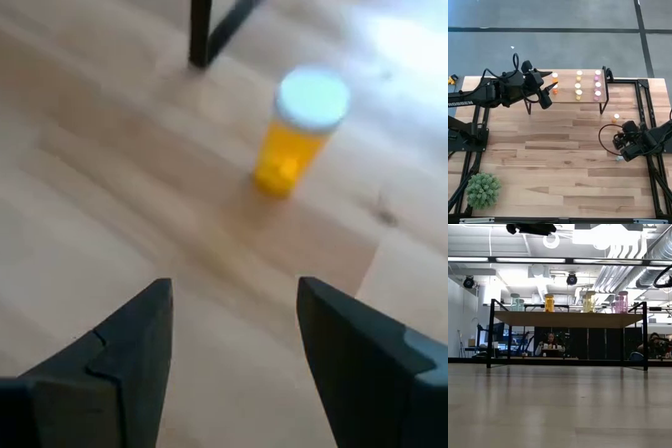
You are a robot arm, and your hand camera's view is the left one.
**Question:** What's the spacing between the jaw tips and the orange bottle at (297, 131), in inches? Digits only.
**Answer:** 2.7

